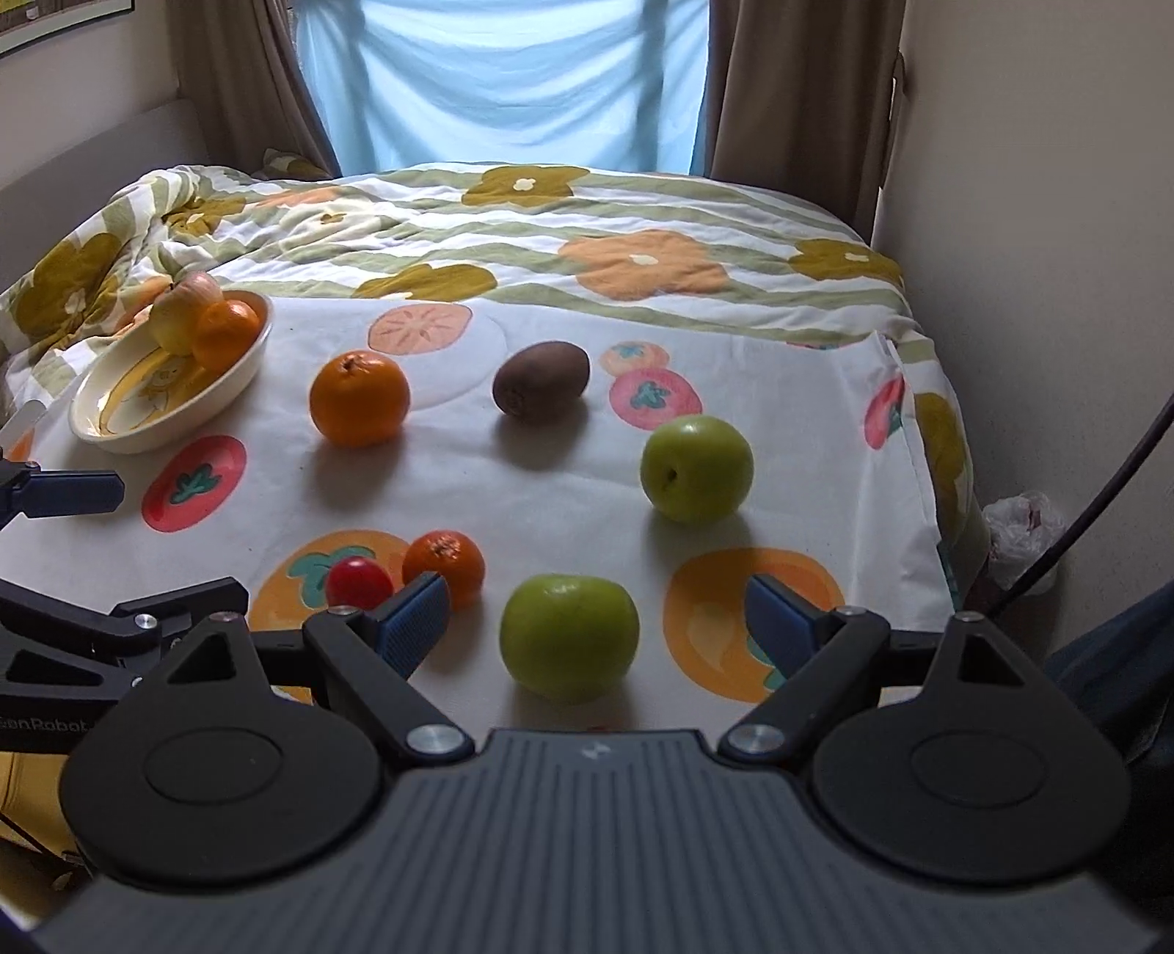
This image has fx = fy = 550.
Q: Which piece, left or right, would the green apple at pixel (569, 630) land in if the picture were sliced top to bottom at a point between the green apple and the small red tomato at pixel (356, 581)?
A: Right
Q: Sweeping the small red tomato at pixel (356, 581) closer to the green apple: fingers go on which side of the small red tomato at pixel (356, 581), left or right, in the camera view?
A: Left
